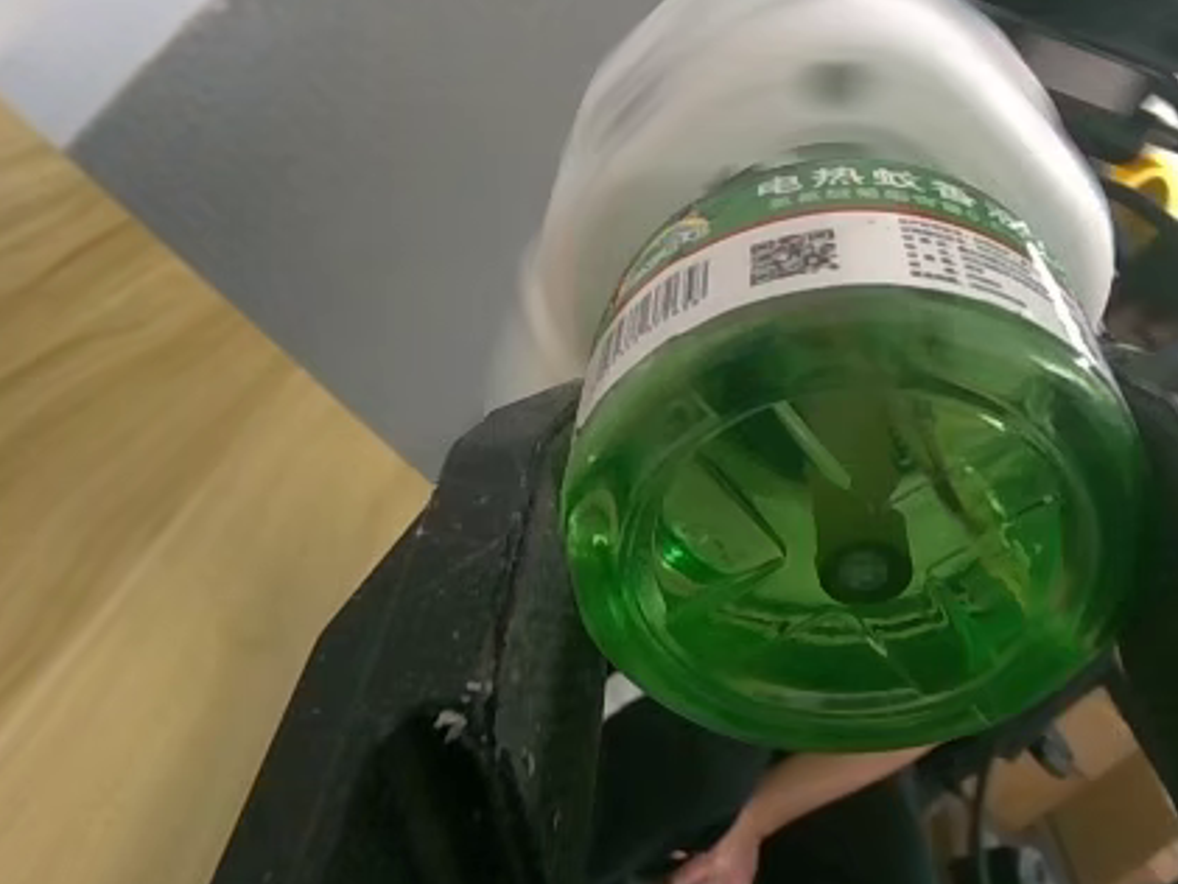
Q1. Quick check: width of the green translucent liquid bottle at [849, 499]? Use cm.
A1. 3.9 centimetres

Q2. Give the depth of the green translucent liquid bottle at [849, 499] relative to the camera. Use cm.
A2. 7.9 centimetres

